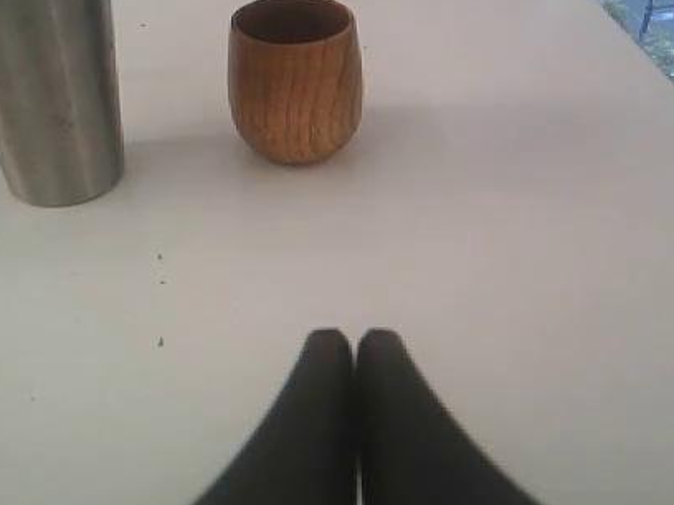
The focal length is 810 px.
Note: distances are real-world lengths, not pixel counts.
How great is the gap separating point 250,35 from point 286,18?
23 millimetres

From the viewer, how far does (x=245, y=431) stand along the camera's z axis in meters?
0.331

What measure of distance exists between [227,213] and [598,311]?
0.198m

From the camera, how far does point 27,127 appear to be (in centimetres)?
40.4

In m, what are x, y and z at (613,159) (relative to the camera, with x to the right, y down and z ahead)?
(0.167, -0.057, 0.493)

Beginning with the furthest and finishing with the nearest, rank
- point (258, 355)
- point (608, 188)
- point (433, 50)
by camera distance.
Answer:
point (433, 50) > point (608, 188) > point (258, 355)

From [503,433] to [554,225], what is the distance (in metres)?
0.146

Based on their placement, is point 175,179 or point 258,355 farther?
point 175,179

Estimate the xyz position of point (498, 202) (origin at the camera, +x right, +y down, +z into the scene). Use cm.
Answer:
(9.0, -2.8, 45.6)

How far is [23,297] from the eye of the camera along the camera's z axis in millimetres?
390

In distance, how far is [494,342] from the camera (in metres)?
0.371

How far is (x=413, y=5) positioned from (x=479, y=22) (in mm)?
61

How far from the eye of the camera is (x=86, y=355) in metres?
0.362

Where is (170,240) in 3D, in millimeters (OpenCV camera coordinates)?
(-87, -7, 426)

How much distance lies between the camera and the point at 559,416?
13.38 inches

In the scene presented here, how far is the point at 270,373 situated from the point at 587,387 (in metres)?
0.135

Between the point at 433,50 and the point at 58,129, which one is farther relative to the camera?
the point at 433,50

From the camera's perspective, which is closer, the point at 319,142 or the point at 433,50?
the point at 319,142

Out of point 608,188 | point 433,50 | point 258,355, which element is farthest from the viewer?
point 433,50

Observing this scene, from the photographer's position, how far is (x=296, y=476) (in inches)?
3.14

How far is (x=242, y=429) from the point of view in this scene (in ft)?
1.090

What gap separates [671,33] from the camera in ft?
6.927

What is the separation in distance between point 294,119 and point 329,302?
0.373ft
